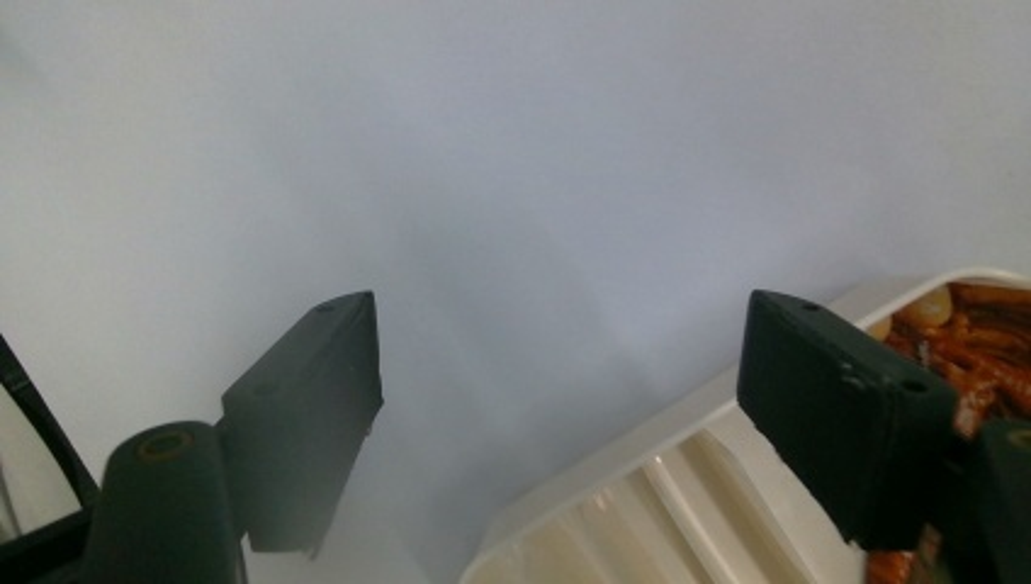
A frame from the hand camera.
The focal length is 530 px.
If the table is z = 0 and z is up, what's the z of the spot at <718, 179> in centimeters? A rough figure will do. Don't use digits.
Zero centimetres
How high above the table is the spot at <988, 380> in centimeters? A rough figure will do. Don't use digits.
Five centimetres
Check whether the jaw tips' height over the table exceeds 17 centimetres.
No
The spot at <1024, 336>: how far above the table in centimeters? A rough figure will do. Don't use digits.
Five centimetres
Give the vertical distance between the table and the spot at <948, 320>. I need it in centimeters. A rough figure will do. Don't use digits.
Three centimetres
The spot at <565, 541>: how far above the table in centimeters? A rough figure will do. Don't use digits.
Five centimetres
